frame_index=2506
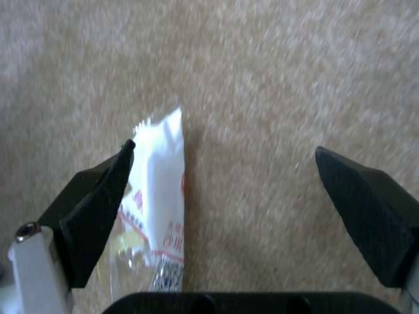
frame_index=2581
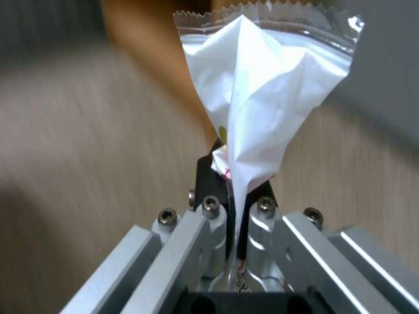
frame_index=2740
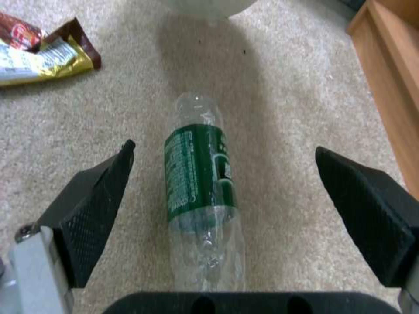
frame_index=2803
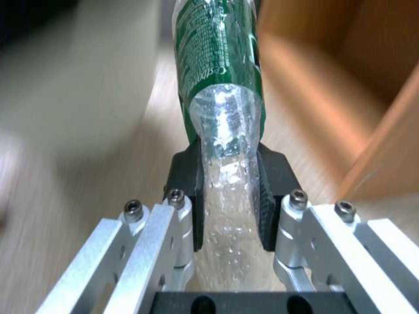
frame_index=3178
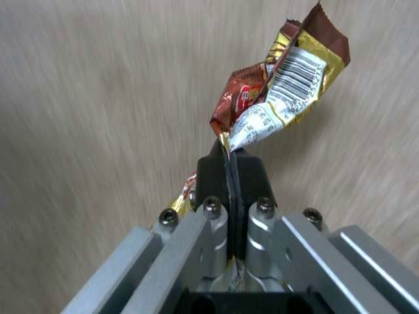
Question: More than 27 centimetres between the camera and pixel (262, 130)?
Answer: No.

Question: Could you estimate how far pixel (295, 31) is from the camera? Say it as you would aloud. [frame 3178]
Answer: Twelve centimetres.

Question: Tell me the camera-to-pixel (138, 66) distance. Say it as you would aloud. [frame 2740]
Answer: Twenty-five centimetres.

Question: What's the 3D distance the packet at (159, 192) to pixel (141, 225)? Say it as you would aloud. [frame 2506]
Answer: Two centimetres.

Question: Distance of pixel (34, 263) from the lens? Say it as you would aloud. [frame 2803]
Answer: Twenty-four centimetres.

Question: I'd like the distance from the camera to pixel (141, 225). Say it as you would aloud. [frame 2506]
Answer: Fourteen centimetres.

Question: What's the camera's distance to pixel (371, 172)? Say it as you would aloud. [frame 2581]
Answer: Thirty-two centimetres.

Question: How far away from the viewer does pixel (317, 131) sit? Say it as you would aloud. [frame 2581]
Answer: Thirty-five centimetres.

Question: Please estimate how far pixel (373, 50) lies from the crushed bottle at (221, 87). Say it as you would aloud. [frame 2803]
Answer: Sixty-four centimetres.

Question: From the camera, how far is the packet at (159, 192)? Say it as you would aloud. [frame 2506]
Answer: Fourteen centimetres.

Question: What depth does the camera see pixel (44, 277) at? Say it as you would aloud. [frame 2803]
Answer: Twenty-three centimetres.

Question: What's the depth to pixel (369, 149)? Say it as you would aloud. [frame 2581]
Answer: Thirty-four centimetres.

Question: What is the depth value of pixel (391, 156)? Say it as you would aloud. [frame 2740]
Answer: Thirty-six centimetres.

